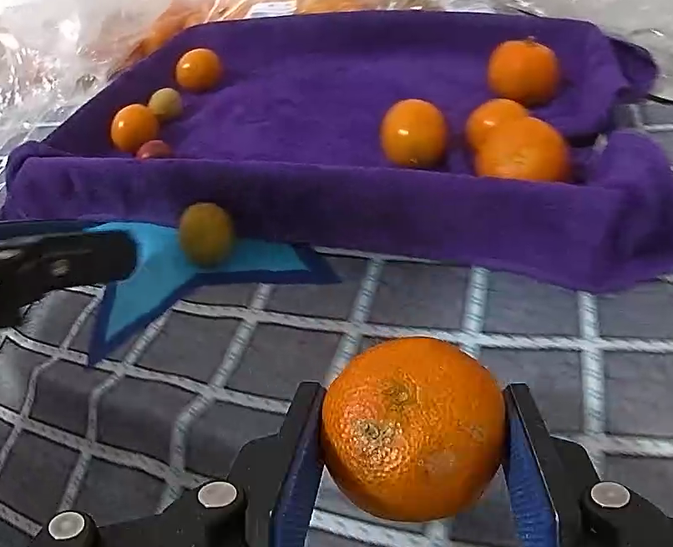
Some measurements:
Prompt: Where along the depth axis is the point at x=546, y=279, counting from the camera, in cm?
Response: Around 18.7 centimetres.

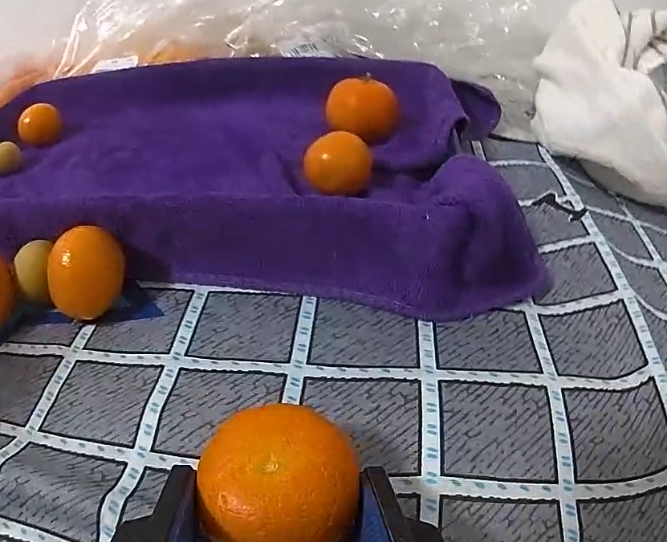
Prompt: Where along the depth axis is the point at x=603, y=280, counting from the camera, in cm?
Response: Around 18.4 centimetres.

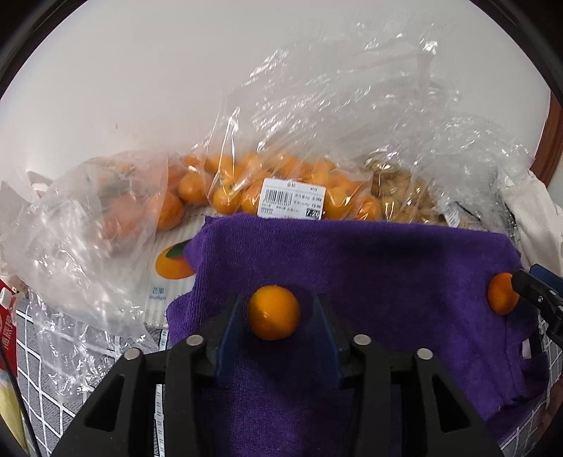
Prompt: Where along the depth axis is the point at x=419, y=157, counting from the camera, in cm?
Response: Around 19.0 centimetres.

